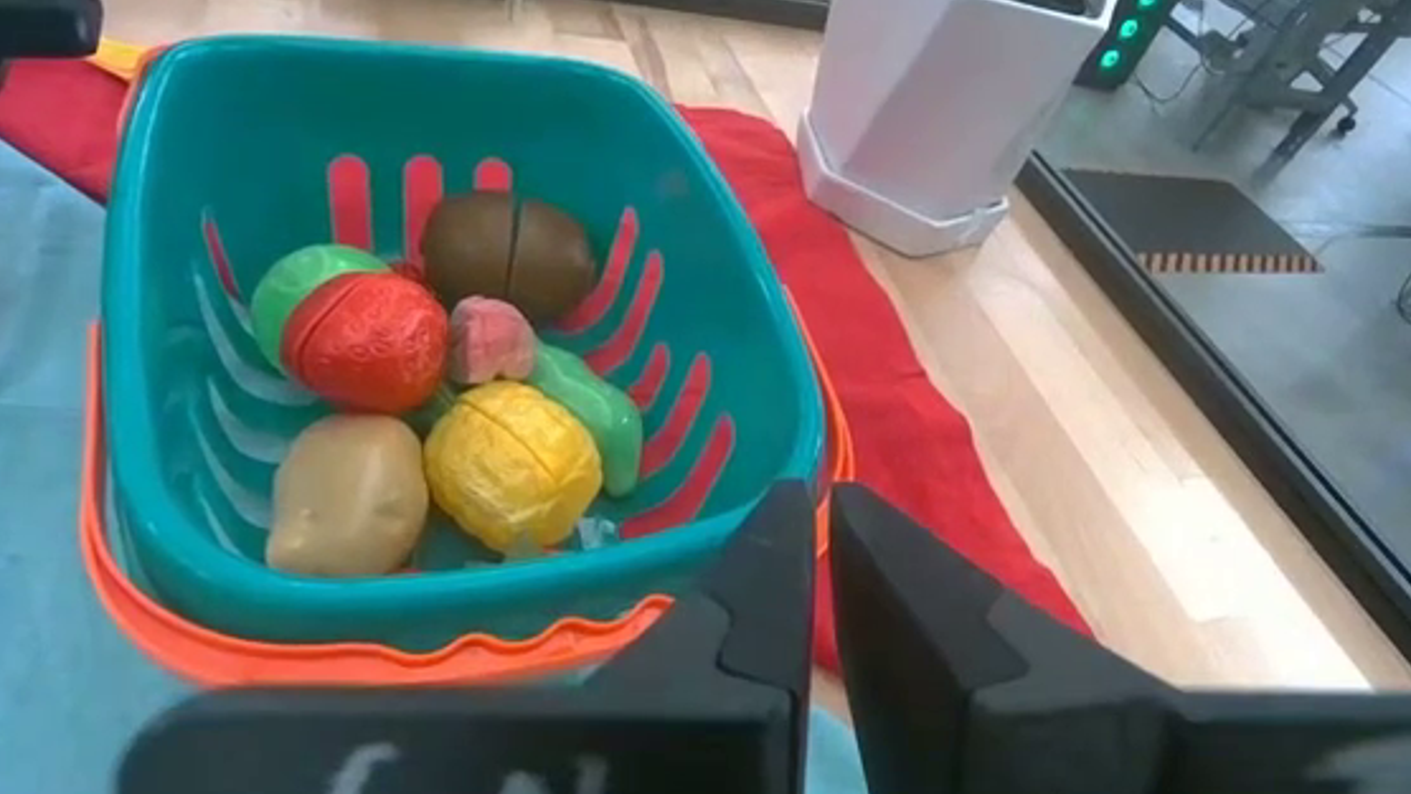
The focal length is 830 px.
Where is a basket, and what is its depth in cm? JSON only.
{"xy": [280, 158], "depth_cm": 28.9}
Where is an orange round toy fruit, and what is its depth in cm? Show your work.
Pixel: (366, 331)
Opposite edges: (365, 275), (365, 409)
Size in the image = 409 - 275 = 134 px
Actual size ≈ 4.0 cm
Distance from the camera = focal length × actual size / size in the image = 830 × 4.0 / 134 = 24.8 cm
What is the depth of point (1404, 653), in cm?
35.6
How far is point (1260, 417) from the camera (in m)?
0.422
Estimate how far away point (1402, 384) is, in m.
2.610
